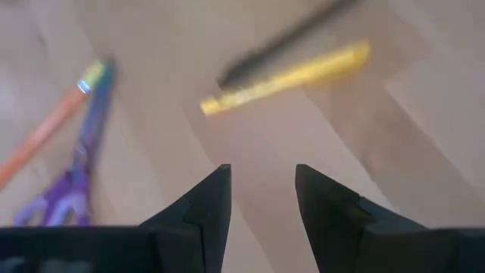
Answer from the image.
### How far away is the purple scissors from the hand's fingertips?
19 centimeters.

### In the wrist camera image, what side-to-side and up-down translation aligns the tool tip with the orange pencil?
18 centimeters left; 0 centimeters up.

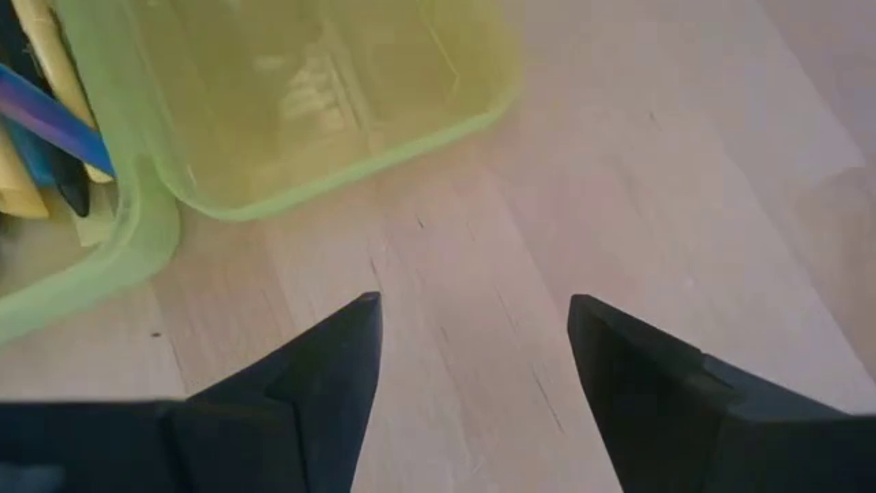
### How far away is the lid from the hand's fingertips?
14 centimeters.

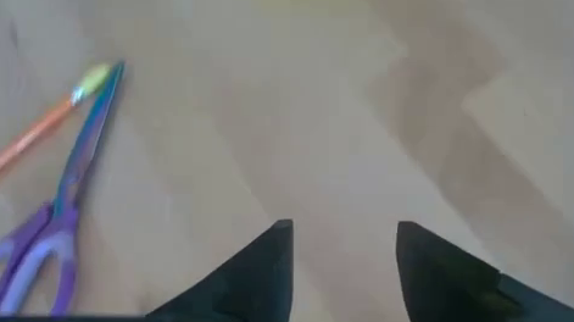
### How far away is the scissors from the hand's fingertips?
22 centimeters.

